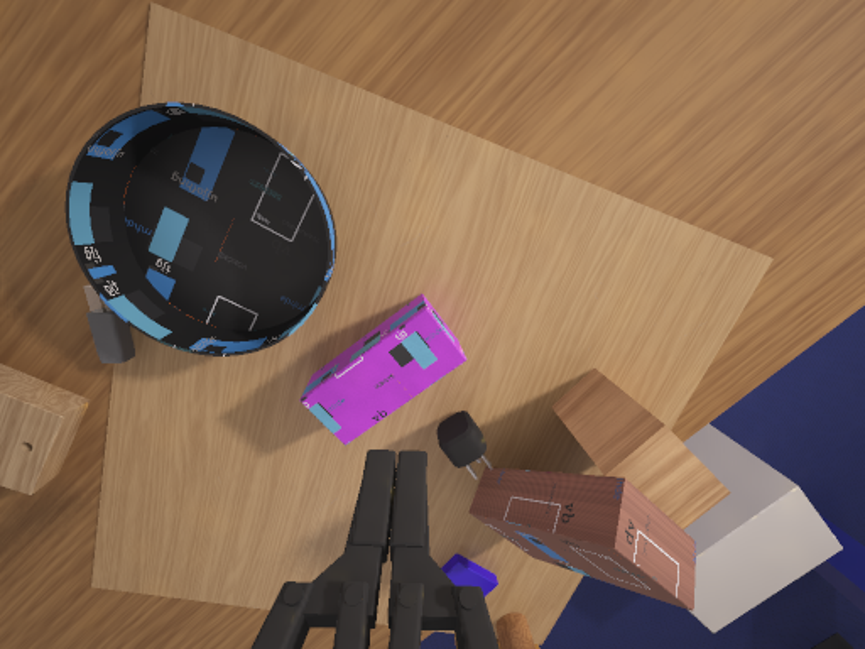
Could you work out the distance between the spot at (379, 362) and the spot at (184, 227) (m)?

0.13

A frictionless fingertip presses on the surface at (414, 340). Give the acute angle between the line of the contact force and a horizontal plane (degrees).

90

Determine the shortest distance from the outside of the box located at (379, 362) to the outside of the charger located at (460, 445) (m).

0.04

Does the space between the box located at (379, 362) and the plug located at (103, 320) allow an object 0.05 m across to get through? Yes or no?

Yes.

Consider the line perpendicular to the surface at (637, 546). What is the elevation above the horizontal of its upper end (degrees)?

47

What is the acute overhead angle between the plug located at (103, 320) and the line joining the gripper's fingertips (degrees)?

90

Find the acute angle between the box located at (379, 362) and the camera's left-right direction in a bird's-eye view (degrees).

36

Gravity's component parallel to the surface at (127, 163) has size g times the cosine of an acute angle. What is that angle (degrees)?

6

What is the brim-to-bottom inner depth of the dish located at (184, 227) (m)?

0.03

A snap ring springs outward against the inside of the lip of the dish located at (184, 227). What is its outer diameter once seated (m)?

0.12

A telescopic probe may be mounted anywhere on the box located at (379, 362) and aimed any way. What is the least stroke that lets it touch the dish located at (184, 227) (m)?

0.03

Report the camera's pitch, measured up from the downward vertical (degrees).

19

